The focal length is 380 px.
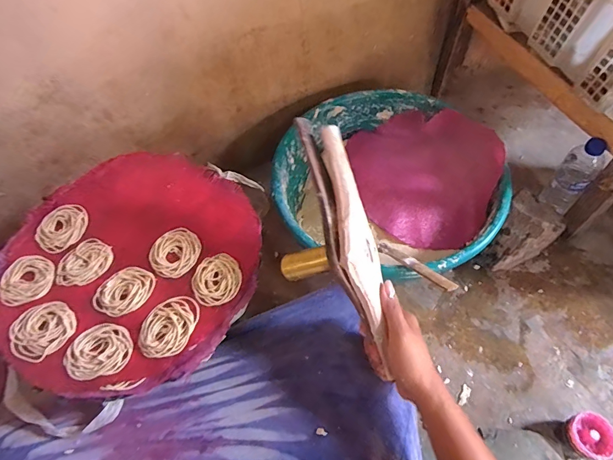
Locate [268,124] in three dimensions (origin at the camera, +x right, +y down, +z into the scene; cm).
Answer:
(-8.5, -24.3, 89.2)

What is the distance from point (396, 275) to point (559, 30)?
49.6 cm

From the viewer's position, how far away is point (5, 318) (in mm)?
524

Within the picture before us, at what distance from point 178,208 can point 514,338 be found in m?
0.640

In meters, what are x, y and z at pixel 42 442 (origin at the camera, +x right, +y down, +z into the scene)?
(-0.341, 0.275, 0.522)

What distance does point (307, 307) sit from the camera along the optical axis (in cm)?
55.9

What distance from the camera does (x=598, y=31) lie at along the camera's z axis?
56.4 centimetres

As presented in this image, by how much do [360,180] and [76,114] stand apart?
1.753 feet

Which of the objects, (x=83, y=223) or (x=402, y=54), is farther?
(x=402, y=54)

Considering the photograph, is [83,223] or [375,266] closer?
[375,266]

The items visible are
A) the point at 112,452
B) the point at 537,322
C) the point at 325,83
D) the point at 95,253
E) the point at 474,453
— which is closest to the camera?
the point at 474,453

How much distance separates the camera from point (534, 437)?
1.937 feet

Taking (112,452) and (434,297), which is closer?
(112,452)

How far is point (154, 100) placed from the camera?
2.421ft

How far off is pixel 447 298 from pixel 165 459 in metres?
0.555

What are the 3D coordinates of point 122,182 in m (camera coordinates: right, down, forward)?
(-0.290, -0.075, 0.632)

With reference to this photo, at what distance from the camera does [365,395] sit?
1.571 feet

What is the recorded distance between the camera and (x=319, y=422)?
0.477 m

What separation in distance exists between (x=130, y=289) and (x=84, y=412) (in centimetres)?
17.6

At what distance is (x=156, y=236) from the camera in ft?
1.872

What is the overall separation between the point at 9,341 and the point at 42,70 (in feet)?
1.383

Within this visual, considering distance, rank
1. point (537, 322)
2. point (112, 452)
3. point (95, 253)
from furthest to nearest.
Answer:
point (537, 322) > point (95, 253) > point (112, 452)

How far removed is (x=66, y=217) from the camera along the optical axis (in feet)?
1.960
